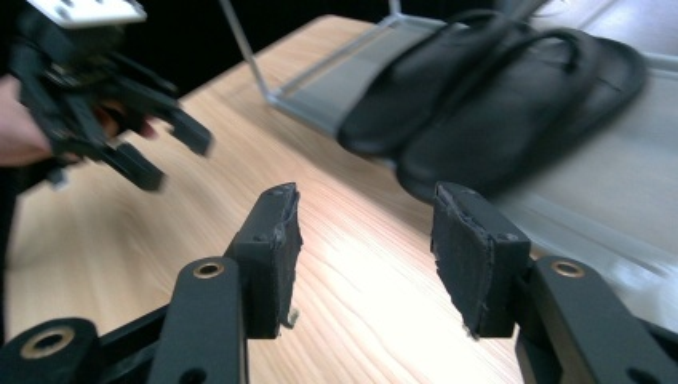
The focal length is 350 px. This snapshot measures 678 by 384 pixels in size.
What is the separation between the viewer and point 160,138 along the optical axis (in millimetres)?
496

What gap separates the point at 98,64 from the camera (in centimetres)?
26.6

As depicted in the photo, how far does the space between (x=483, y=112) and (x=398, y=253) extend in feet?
0.49

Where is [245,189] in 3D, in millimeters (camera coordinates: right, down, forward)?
(-99, -2, 374)

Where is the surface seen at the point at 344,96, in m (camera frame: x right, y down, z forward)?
(0.008, -0.120, 0.439)

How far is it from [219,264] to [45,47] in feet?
0.86

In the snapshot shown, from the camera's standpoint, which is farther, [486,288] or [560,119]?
[560,119]

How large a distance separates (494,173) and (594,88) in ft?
0.49

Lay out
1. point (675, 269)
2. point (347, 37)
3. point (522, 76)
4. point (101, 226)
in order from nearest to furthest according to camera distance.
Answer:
1. point (675, 269)
2. point (522, 76)
3. point (101, 226)
4. point (347, 37)

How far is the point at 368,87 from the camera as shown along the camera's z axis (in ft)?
1.24

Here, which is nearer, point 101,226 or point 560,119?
point 560,119

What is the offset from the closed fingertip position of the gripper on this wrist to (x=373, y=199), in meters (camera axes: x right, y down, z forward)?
(0.024, 0.000, 0.207)

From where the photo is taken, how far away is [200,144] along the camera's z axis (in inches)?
11.67

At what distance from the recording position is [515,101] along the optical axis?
314 mm

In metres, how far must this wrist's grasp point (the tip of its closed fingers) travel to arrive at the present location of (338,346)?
0.16

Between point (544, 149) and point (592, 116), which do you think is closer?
point (544, 149)

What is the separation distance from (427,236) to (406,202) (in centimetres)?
4.0

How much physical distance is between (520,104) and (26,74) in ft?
1.26

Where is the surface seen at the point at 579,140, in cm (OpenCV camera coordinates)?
(20.4, -4.3, 29.1)

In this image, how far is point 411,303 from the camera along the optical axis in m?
0.25

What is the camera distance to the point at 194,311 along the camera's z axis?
5.7 centimetres

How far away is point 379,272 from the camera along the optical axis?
26.8 centimetres

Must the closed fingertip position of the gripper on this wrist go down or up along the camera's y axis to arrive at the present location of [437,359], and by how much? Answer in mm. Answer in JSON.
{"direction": "down", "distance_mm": 99}

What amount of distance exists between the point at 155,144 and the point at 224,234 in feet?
0.78

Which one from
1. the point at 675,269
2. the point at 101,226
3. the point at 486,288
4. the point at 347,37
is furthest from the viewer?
the point at 347,37

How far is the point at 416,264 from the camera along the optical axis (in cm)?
26.4

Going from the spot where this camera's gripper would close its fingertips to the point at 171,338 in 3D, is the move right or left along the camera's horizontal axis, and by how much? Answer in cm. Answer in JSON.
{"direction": "left", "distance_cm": 3.4}
